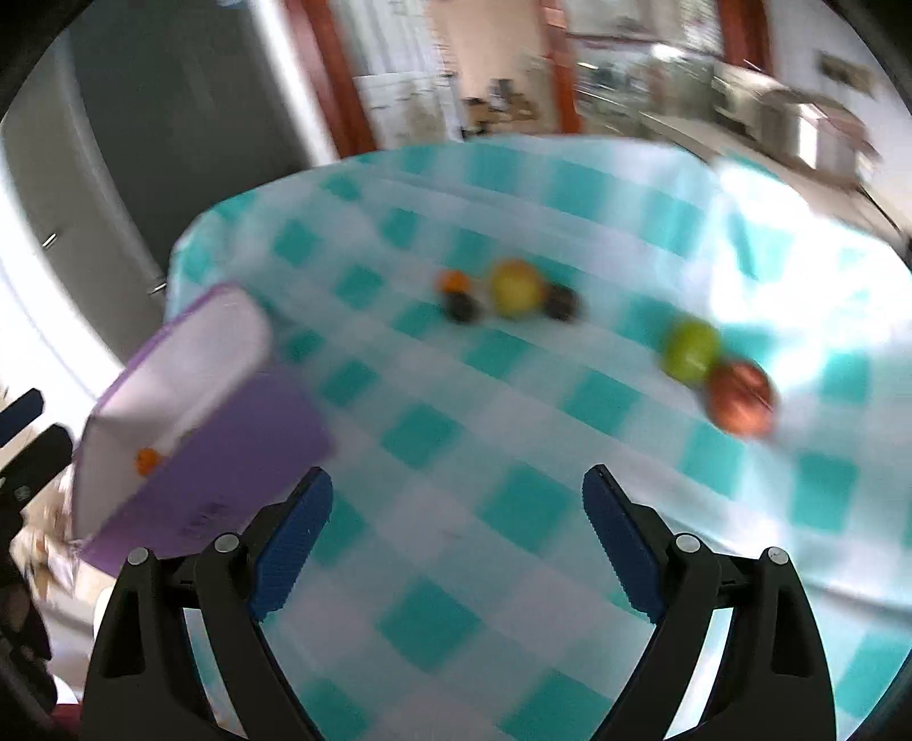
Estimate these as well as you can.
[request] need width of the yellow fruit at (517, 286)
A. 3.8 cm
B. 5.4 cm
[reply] B
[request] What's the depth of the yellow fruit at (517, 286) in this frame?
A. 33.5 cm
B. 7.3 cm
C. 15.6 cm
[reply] A
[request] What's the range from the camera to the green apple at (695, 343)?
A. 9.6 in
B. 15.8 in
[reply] A
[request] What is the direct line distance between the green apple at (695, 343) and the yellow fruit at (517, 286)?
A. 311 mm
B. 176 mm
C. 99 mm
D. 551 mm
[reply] B
